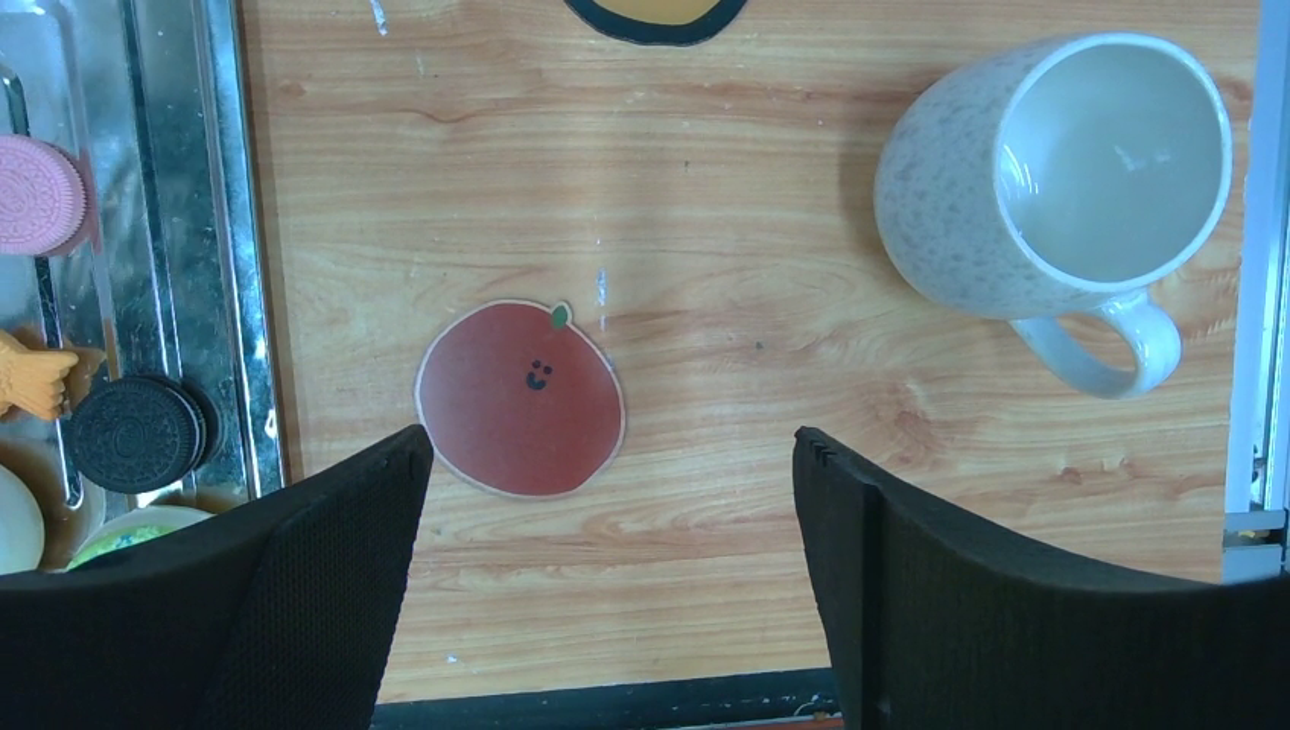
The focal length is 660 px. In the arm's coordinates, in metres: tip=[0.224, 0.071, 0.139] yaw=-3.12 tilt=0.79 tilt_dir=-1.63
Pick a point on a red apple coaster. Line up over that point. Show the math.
Red apple coaster: pixel (522, 411)
Going straight down, the gripper lands at: (601, 383)
Gap right in the image: about -0.033 m
Gap up in the image: about -0.011 m
Image right, in the arm's axes = (cos(yaw), sin(yaw)) = (cos(-3.12), sin(-3.12)) = (-1.000, -0.022)
Image up, in the arm's axes = (-sin(yaw), cos(yaw)) = (0.022, -1.000)
Move = gap right * image right + gap up * image up = -0.033 * (-1.000, -0.022) + (-0.011) * (0.022, -1.000) = (0.033, 0.012) m
Goal = tip + move = (0.224, 0.071) + (0.033, 0.012) = (0.257, 0.083) m
Length of the move = sqrt(0.033^2 + 0.012^2) = 0.035 m
Lined up already (within 0.02 m)? 0.035 >= 0.02, so no
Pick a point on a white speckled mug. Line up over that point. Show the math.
White speckled mug: pixel (1054, 168)
Going straight down, the gripper lands at: (601, 383)
Gap right in the image: about 0.182 m
Gap up in the image: about 0.088 m
Image right, in the arm's axes = (cos(yaw), sin(yaw)) = (cos(-3.12), sin(-3.12)) = (-1.000, -0.022)
Image up, in the arm's axes = (-sin(yaw), cos(yaw)) = (0.022, -1.000)
Move = gap right * image right + gap up * image up = 0.182 * (-1.000, -0.022) + 0.088 * (0.022, -1.000) = (-0.180, -0.092) m
Goal = tip + move = (0.224, 0.071) + (-0.180, -0.092) = (0.044, -0.021) m
Length of the move = sqrt((-0.180)^2 + (-0.092)^2) = 0.202 m
Lined up already (within 0.02 m)? 0.202 >= 0.02, so no
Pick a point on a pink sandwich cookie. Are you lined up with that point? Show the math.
Pink sandwich cookie: pixel (41, 186)
Going straight down, the gripper lands at: (601, 383)
Gap right in the image: about -0.212 m
Gap up in the image: about 0.078 m
Image right, in the arm's axes = (cos(yaw), sin(yaw)) = (cos(-3.12), sin(-3.12)) = (-1.000, -0.022)
Image up, in the arm's axes = (-sin(yaw), cos(yaw)) = (0.022, -1.000)
Move = gap right * image right + gap up * image up = -0.212 * (-1.000, -0.022) + 0.078 * (0.022, -1.000) = (0.214, -0.073) m
Goal = tip + move = (0.224, 0.071) + (0.214, -0.073) = (0.438, -0.002) m
Length of the move = sqrt(0.214^2 + (-0.073)^2) = 0.226 m
Lined up (within 0.02 m)? 0.226 >= 0.02, so no
